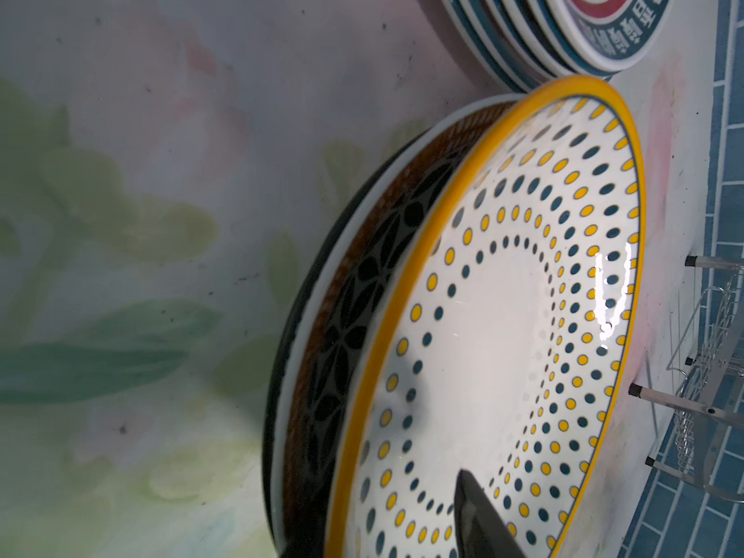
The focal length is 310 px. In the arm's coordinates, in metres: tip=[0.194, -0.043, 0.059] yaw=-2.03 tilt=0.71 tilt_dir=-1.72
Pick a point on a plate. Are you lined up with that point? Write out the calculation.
Plate: at (488, 380)
Going straight down, the gripper lands at: (368, 444)
Offset right in the picture ~ 0.074 m
Offset up in the picture ~ -0.006 m, after correcting for the viewing angle (in raw pixels, the point is above the landing spot)
Picture right, in the arm's axes = (cos(yaw), sin(yaw)) = (cos(-2.03), sin(-2.03)) = (-0.443, -0.896)
Picture up, in the arm's axes = (-sin(yaw), cos(yaw)) = (0.896, -0.443)
Move = offset right * picture right + offset up * picture up = 0.074 * (-0.443, -0.896) + (-0.006) * (0.896, -0.443) = (-0.038, -0.064) m
Goal = tip + move = (0.194, -0.043) + (-0.038, -0.064) = (0.156, -0.107) m
Distance to move = sqrt((-0.038)**2 + (-0.064)**2) = 0.074 m
Lined up (within 0.02 m)? 0.074 >= 0.02, so no
